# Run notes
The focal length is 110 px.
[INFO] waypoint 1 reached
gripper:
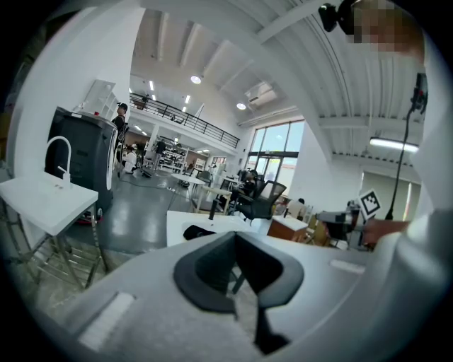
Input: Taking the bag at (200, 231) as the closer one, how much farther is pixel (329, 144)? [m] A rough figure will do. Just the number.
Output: 1.7
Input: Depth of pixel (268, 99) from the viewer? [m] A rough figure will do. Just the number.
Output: 4.6
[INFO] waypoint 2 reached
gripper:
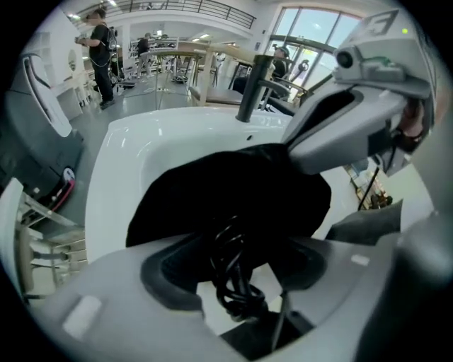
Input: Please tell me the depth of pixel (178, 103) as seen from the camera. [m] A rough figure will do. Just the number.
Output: 1.3
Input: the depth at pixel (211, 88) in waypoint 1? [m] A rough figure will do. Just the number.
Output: 5.3
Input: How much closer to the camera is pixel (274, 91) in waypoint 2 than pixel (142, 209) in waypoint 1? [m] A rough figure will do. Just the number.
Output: 1.2
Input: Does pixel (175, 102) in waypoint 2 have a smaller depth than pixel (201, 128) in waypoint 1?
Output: Yes
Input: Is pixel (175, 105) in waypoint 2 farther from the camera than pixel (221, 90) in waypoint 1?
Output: No
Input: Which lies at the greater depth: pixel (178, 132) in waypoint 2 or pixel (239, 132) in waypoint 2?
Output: pixel (239, 132) in waypoint 2
